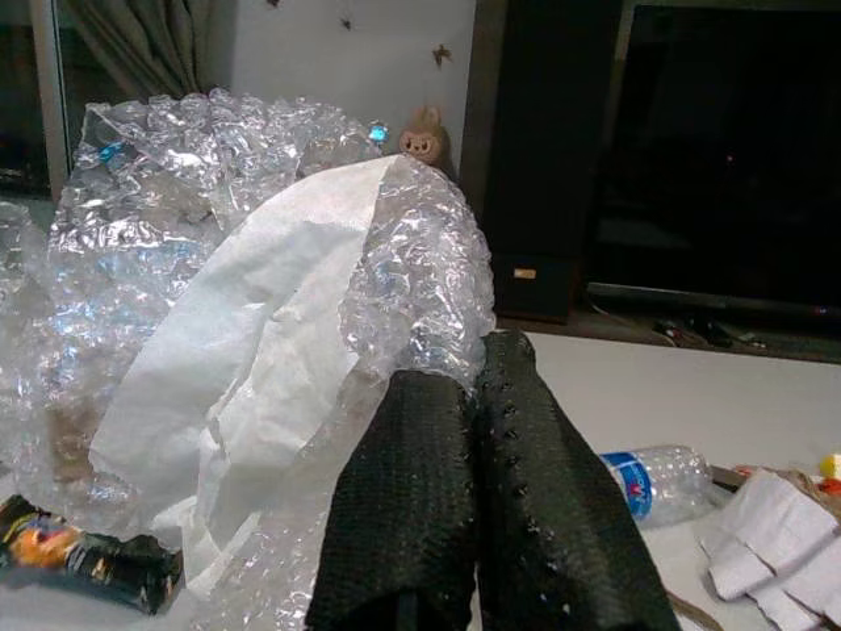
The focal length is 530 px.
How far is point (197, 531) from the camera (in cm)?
11.4
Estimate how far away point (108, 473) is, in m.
0.121
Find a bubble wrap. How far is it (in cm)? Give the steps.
Position in the image: (167, 176)
Edges: (12, 464), (254, 99)
Size in the image = √((254 - 12)² + (464 - 99)²) = 438 px
Real size ≈ 10.4 cm
Depth = focal length × real size / size in the image = 530 × 10.4 / 438 = 12.6 cm
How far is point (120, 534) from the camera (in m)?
0.123
